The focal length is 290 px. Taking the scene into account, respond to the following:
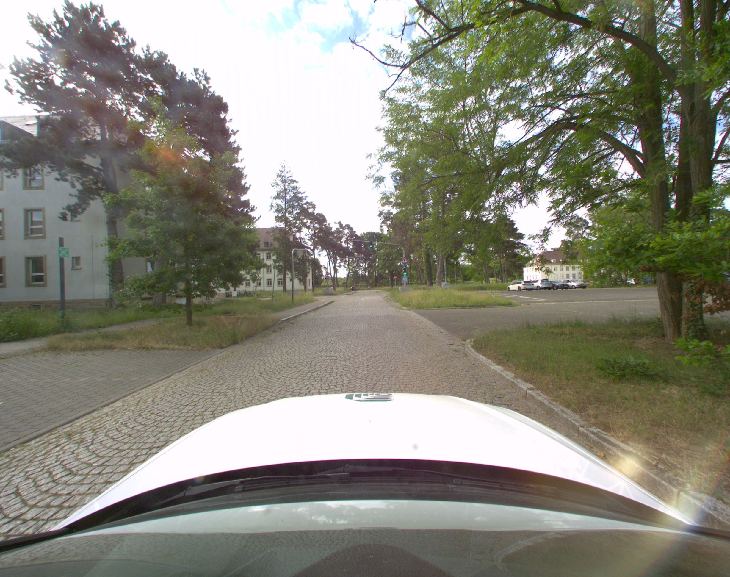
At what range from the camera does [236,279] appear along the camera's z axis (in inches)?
426

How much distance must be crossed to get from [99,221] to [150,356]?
20382 millimetres

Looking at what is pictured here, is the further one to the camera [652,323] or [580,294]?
[580,294]

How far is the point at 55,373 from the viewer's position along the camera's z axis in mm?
5837

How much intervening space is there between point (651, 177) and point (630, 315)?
216 inches

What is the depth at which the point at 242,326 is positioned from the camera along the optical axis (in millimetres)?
9056

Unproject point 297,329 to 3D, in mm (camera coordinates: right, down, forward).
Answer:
(-2488, 1482, 10575)

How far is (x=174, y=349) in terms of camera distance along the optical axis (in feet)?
25.8

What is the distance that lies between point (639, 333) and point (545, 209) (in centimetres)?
435

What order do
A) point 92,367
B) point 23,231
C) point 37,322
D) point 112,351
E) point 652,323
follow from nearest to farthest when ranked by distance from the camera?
point 652,323 < point 92,367 < point 112,351 < point 37,322 < point 23,231

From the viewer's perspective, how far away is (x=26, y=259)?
2078cm

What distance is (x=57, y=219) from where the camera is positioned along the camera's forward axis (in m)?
20.7

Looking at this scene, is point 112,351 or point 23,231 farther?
point 23,231

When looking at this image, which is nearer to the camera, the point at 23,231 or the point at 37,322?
the point at 37,322

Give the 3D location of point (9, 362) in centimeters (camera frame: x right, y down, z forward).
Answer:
(-821, 169, 666)

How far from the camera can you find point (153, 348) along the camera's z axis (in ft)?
26.2

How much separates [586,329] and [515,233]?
184 ft

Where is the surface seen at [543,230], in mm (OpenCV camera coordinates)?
(4811, -1557, 7801)

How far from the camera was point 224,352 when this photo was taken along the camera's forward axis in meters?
7.52

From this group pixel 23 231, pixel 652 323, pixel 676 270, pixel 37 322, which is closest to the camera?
pixel 676 270

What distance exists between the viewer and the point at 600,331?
21.8 feet

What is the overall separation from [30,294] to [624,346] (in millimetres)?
32861

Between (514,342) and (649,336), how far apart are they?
2844 mm
